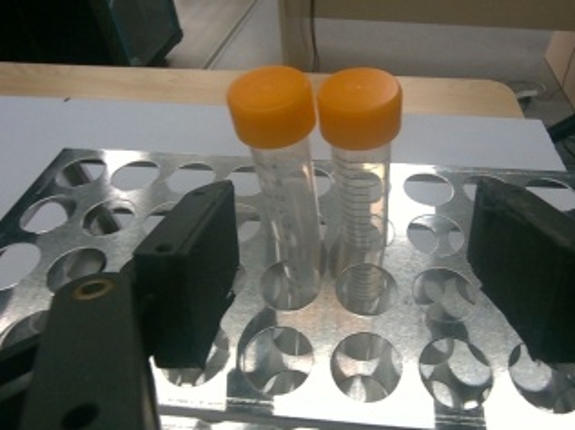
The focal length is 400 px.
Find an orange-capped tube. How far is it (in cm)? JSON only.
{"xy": [271, 107], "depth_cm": 9.0}
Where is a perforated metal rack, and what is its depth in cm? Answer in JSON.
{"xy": [416, 361], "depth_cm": 10.5}
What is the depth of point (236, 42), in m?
2.041
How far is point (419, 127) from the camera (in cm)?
30.4
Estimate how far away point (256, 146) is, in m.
0.097
